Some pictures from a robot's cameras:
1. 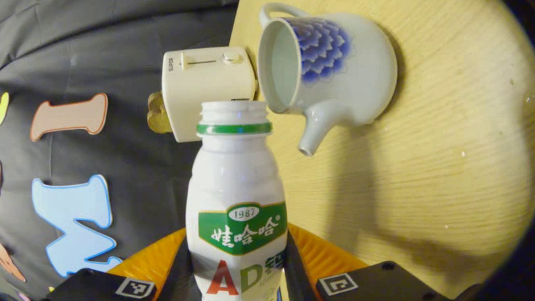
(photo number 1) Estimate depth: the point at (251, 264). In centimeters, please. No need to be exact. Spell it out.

nine centimetres

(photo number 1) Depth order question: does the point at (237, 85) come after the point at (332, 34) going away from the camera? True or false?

true

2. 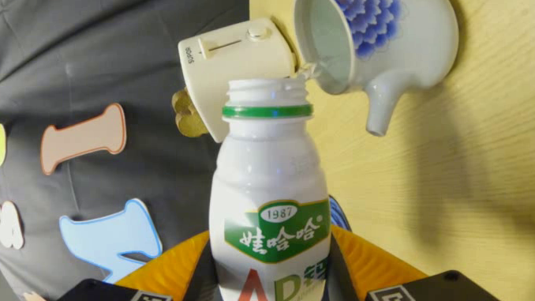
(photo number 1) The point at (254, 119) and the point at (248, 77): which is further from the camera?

the point at (248, 77)

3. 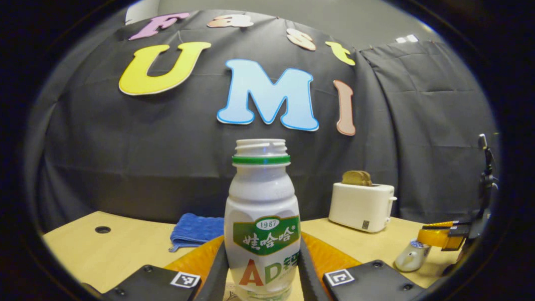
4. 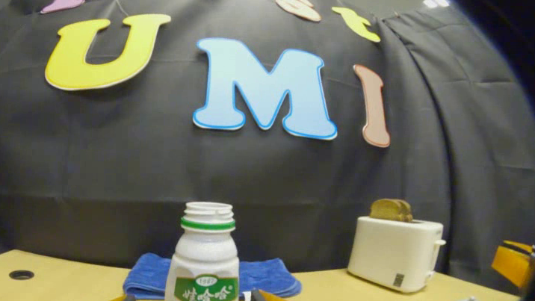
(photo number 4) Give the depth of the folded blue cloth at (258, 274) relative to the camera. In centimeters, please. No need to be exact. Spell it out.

forty-three centimetres

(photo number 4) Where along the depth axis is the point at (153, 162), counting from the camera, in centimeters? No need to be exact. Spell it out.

forty-seven centimetres

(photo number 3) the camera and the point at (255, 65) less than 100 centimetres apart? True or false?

true

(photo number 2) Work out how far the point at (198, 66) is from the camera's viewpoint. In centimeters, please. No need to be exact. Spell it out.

twenty-five centimetres

